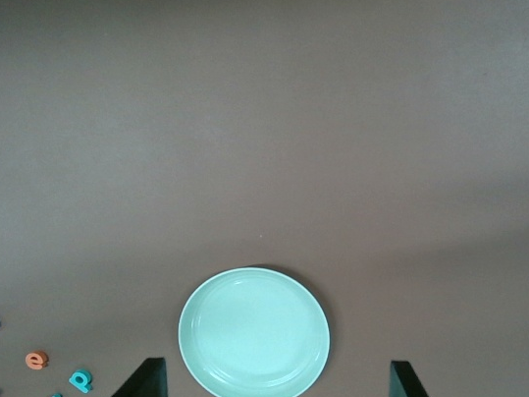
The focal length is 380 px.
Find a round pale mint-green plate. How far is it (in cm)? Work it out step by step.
Position in the image: (255, 337)
Edge pixels: (179, 337), (329, 337)
Apparent span = 329 - 179 = 150 px
Physical span ≈ 19.8 cm
Depth = focal length * physical span / apparent span = 380 * 19.8 / 150 = 50.2 cm
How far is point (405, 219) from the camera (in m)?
0.475
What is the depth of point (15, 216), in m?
0.499
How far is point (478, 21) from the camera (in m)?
0.426
